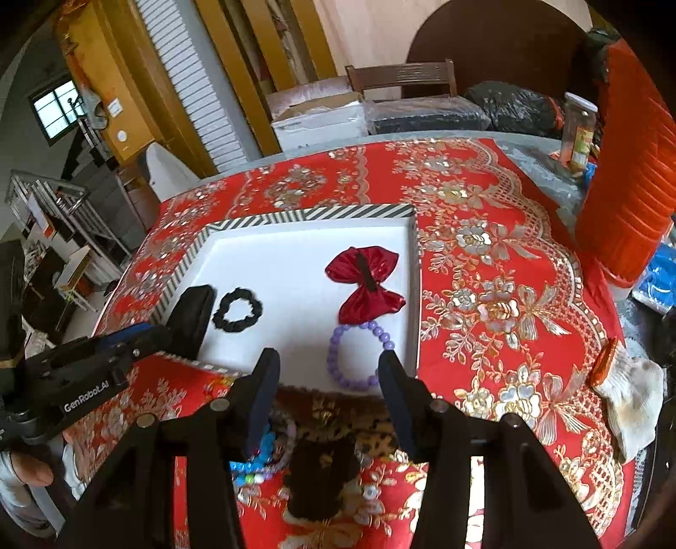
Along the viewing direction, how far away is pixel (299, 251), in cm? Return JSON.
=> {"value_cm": 34.1}
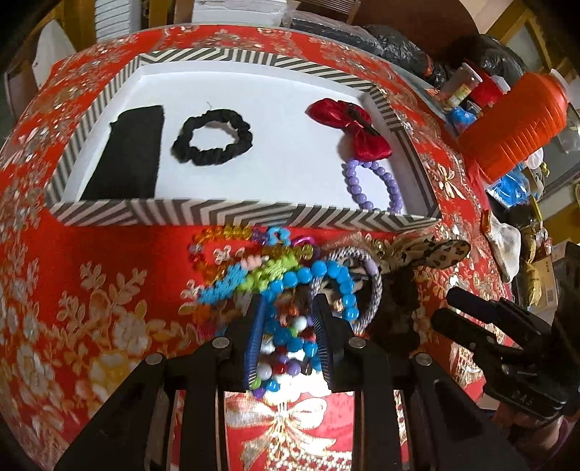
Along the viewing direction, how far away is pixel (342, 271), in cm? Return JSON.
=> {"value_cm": 13.7}
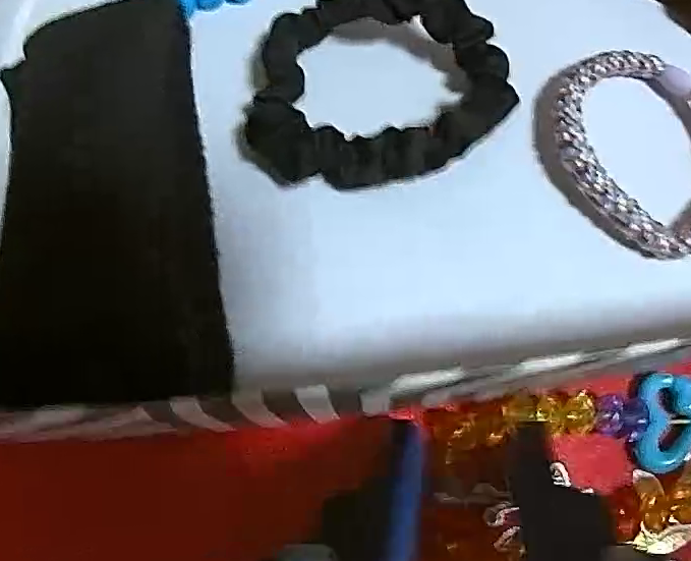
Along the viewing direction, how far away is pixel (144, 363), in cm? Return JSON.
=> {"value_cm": 10.9}
